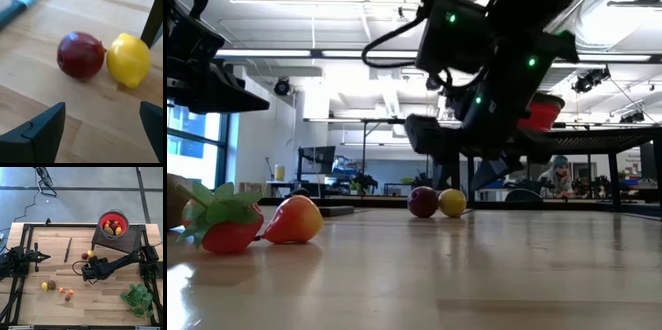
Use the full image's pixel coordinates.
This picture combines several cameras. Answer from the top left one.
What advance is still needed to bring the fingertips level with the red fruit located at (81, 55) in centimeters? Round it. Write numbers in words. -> four centimetres
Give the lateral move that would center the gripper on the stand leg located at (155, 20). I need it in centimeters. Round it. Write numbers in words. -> five centimetres to the right
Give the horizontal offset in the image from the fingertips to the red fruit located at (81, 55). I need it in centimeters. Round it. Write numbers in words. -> two centimetres to the left
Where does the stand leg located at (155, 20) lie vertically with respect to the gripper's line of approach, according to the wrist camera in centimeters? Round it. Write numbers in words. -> six centimetres up
